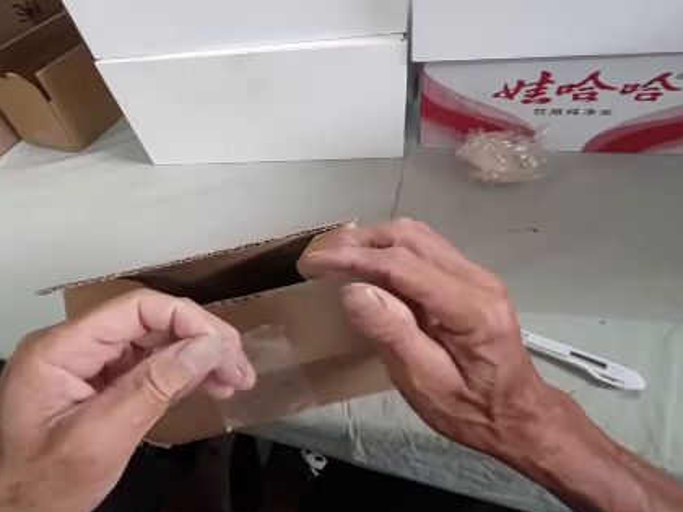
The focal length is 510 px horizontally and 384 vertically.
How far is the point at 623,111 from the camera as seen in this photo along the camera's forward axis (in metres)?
0.568

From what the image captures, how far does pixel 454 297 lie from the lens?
0.237 meters

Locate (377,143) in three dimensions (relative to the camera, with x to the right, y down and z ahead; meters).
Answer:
(0.048, -0.186, 0.638)

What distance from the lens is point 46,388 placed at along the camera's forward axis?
20.1 centimetres

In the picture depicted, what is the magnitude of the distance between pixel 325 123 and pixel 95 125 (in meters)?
0.396

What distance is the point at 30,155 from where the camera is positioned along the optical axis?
72.0 cm

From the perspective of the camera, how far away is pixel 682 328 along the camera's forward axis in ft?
1.709

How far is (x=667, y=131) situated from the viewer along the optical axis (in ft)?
1.966

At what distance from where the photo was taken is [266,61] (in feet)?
1.647

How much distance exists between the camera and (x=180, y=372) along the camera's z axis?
21.2cm

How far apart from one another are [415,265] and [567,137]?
49.0 cm

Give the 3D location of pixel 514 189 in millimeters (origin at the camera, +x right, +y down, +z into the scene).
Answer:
(200, -105, 624)

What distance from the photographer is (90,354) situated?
216 millimetres

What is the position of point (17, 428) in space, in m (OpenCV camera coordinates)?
(-0.114, 0.078, 0.194)
